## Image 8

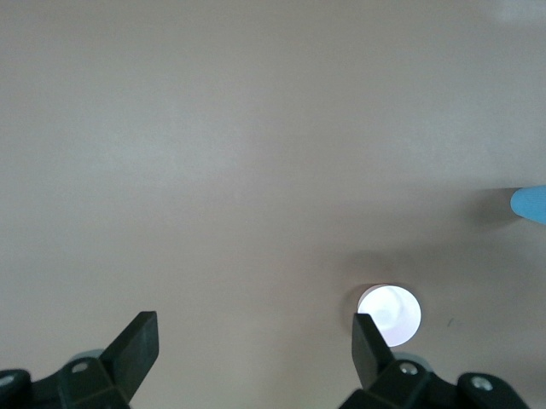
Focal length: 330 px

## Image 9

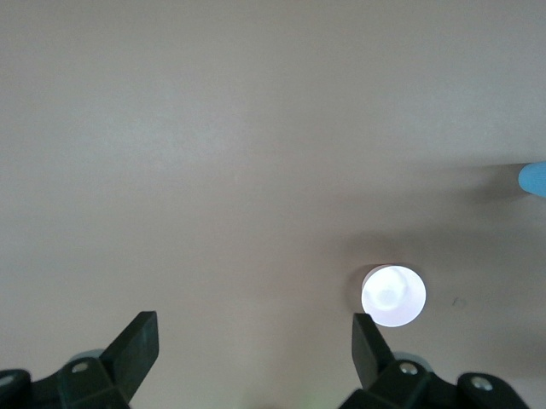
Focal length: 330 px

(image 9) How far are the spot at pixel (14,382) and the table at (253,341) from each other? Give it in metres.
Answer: About 0.616 m.
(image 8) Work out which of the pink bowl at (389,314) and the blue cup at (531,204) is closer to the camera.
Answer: The blue cup, I think.
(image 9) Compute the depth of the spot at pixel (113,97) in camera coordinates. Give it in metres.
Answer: About 0.604 m from the camera.
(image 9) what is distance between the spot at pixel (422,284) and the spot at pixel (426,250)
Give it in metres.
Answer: Somewhere around 0.064 m.
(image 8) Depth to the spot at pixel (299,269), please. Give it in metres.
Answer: Somewhere near 0.651 m.
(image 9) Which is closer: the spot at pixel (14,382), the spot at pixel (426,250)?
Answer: It's the spot at pixel (14,382).
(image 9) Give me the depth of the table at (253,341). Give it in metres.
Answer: Looks like 0.671 m.
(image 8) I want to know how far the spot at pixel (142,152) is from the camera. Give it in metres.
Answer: About 0.631 m from the camera.
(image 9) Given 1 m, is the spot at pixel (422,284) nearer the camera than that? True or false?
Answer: true
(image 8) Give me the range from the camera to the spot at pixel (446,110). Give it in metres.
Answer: That's 0.617 m.
